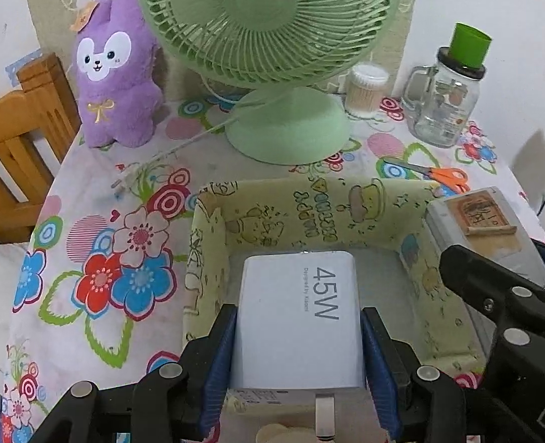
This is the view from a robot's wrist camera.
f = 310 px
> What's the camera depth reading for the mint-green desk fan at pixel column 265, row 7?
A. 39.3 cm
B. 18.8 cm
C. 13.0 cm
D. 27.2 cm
B
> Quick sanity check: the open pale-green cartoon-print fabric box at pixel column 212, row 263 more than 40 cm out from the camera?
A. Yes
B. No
B
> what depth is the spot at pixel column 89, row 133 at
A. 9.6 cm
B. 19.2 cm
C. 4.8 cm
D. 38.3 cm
D
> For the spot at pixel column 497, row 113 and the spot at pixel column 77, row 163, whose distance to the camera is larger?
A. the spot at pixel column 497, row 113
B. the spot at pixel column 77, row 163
A
